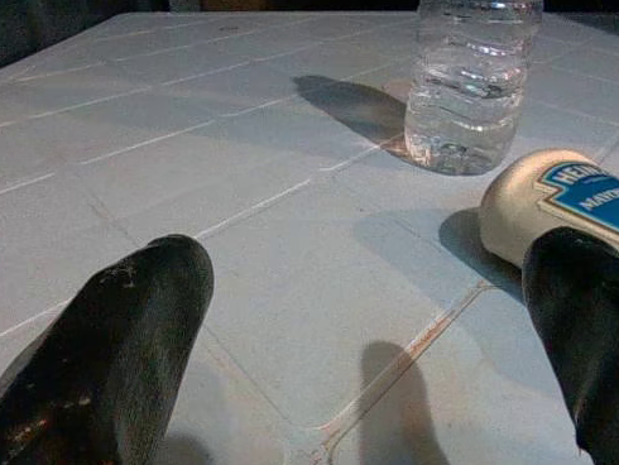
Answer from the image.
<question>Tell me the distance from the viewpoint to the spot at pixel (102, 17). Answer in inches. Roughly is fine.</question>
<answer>Approximately 29 inches</answer>
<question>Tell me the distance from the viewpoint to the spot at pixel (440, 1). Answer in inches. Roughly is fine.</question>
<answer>Approximately 10 inches</answer>
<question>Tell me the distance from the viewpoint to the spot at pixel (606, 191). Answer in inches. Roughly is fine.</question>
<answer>Approximately 7 inches</answer>
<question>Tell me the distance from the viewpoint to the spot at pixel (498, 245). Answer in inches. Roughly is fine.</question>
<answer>Approximately 8 inches</answer>
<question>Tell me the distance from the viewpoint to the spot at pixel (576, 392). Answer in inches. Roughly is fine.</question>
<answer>Approximately 3 inches</answer>
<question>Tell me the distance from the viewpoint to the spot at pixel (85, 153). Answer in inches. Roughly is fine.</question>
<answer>Approximately 13 inches</answer>
